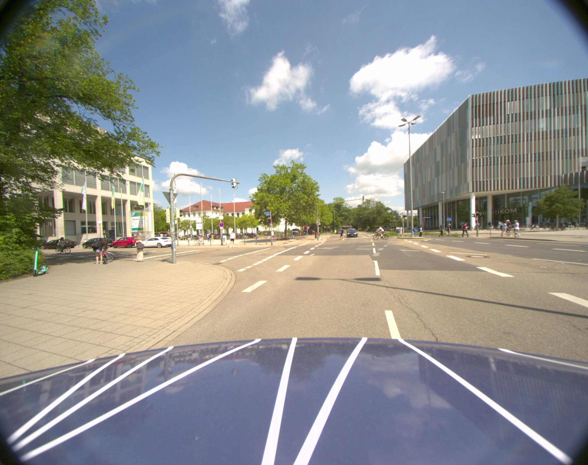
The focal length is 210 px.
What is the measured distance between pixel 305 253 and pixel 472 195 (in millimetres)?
47473

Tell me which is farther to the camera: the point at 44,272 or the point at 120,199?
the point at 120,199

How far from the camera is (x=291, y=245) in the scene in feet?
79.3

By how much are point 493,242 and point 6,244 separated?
31.9 meters

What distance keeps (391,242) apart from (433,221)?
61940 mm

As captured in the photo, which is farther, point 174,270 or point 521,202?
point 521,202

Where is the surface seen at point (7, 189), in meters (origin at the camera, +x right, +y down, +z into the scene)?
(-16.47, -2.59, 11.83)

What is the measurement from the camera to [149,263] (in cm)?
1341

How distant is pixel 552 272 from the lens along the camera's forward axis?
6.43m

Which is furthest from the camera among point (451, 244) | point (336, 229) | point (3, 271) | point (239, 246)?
point (336, 229)

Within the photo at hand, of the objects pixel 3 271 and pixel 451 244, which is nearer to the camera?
pixel 3 271

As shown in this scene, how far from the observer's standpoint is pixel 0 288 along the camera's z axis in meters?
6.79

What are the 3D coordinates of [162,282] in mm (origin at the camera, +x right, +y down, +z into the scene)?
(-4758, 1707, 7398)

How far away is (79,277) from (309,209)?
3047 cm

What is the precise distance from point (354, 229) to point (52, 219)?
3754 centimetres

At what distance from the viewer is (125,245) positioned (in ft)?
90.7

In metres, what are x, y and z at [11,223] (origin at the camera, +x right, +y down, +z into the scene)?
(-12.11, -0.50, 8.82)

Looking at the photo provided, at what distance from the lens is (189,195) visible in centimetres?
4641

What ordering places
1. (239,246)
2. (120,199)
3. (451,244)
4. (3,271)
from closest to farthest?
(3,271), (451,244), (239,246), (120,199)

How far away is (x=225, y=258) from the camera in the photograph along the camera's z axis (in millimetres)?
13688

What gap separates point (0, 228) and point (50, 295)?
6.51 m

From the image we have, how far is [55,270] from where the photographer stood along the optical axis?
10.6m

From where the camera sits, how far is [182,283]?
723 centimetres
